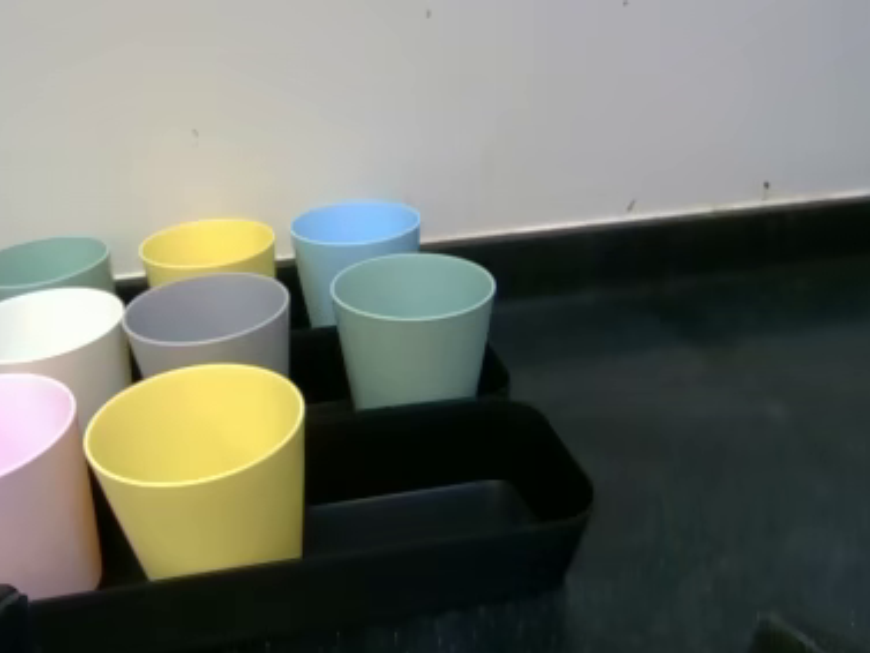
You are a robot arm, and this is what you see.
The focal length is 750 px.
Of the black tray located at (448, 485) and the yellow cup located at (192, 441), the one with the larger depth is the black tray.
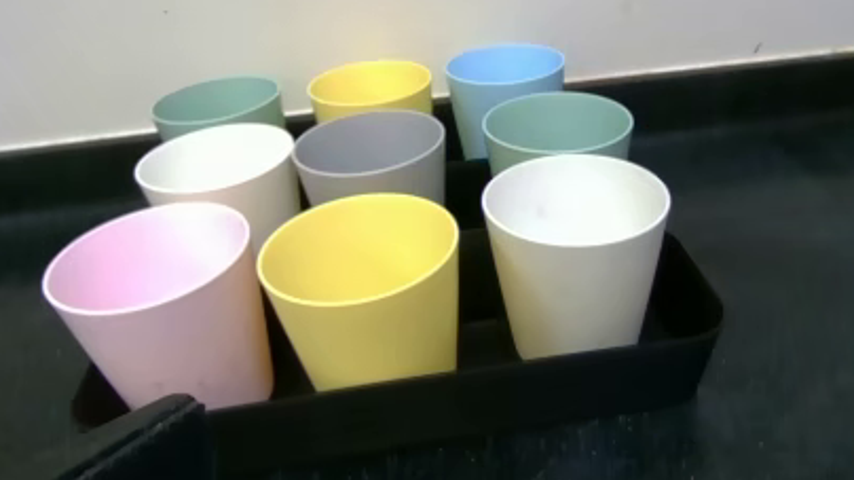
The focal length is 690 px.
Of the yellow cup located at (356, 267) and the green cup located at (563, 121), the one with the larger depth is the green cup.
